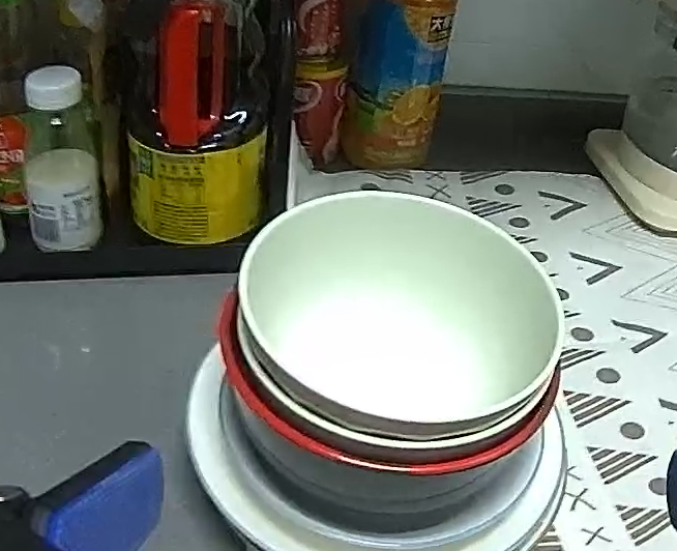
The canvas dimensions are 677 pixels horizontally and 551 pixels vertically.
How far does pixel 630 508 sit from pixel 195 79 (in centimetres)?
38.2

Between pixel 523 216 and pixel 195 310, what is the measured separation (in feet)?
0.983

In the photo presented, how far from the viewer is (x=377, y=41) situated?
0.625m

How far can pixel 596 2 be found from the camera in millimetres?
724

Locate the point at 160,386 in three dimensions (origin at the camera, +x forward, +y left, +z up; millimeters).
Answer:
(482, 114, -71)

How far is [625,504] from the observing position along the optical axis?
0.430 meters

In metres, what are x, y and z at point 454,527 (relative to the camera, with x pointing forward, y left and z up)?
(0.361, -0.055, -0.124)

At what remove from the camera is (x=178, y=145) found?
507 mm

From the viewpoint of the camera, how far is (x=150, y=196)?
535mm

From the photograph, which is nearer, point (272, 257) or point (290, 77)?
point (272, 257)

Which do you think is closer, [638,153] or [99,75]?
[99,75]

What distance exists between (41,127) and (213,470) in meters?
0.279

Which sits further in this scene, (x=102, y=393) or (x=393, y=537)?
(x=102, y=393)

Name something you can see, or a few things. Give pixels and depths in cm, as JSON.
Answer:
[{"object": "orange drink bottle", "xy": [412, 9], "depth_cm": 59.9}, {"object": "pale green bowl", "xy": [402, 325], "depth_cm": 41.9}]

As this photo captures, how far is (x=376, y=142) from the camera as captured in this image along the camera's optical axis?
678 mm

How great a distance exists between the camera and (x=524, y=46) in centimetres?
74.5

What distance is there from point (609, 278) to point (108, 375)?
0.396m

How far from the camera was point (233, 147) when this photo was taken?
1.696 ft
